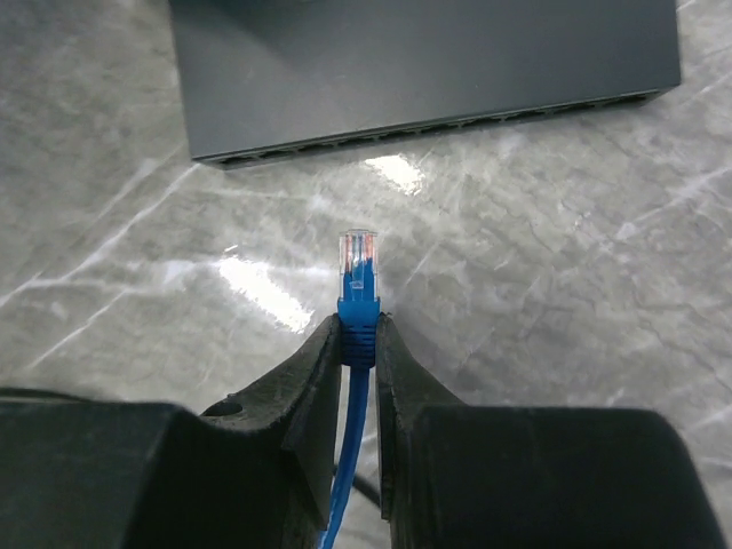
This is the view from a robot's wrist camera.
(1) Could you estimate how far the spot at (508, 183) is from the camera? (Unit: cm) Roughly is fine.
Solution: 17
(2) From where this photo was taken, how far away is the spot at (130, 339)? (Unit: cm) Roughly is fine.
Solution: 19
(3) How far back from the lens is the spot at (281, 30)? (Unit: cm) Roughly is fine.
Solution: 15
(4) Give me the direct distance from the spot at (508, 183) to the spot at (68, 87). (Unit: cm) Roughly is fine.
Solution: 18
